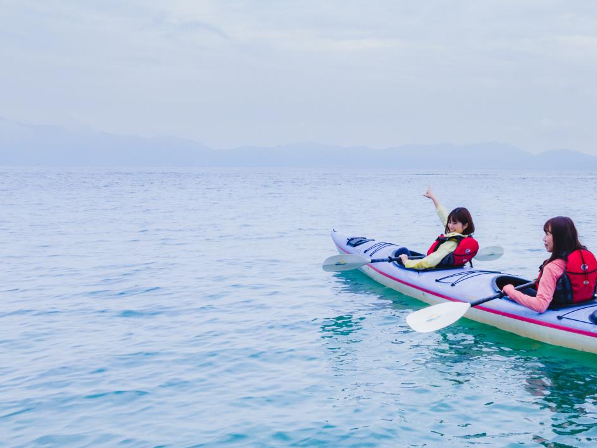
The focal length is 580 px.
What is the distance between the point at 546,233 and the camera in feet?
23.6

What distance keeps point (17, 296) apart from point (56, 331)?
313cm

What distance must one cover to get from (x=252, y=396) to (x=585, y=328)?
4227mm

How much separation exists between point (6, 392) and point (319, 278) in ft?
24.8

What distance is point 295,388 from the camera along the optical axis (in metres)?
6.88

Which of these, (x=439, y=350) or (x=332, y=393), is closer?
(x=332, y=393)

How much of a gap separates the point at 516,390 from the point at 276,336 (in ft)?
12.8

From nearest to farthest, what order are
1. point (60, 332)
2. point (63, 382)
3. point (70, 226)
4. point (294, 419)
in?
point (294, 419), point (63, 382), point (60, 332), point (70, 226)

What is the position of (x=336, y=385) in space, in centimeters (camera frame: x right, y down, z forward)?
(47, 192, 691)

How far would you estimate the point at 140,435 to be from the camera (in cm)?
584

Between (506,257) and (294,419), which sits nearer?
(294,419)

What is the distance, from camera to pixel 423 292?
33.6 ft

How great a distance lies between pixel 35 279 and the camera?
14.2m

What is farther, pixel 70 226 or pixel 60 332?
pixel 70 226

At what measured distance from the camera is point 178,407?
6.47m

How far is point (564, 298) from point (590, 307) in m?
0.35

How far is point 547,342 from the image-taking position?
7.66 metres

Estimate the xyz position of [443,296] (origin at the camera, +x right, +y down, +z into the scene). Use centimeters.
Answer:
(243, 123, 952)

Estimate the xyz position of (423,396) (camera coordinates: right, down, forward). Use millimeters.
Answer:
(1404, 1943, 6400)

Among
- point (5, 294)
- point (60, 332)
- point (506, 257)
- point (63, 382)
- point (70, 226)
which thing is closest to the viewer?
point (63, 382)

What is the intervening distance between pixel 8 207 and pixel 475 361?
35335mm

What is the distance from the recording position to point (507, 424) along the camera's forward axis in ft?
18.2

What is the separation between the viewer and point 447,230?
10225 mm
